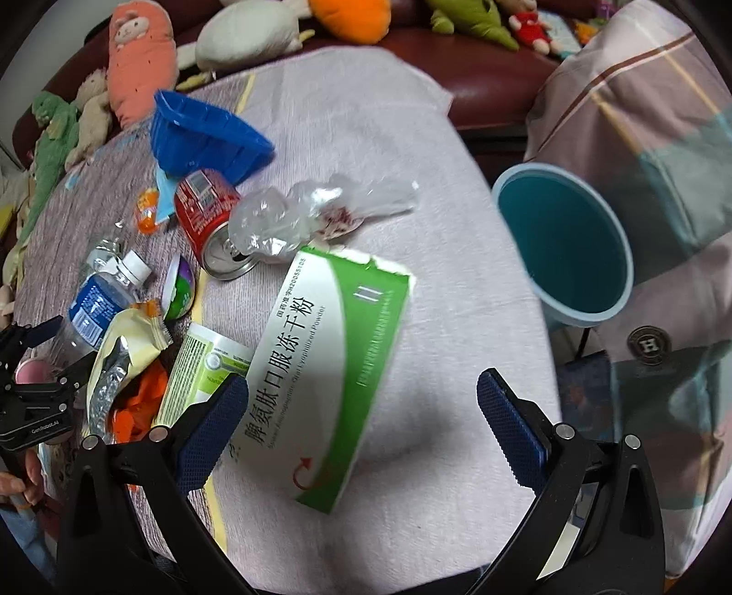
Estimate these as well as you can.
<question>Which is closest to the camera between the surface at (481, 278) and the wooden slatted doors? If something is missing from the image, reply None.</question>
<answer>None</answer>
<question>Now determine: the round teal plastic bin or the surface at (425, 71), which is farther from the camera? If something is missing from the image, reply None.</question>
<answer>The surface at (425, 71)</answer>
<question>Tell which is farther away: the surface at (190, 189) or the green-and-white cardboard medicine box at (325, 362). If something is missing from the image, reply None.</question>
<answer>The surface at (190, 189)</answer>
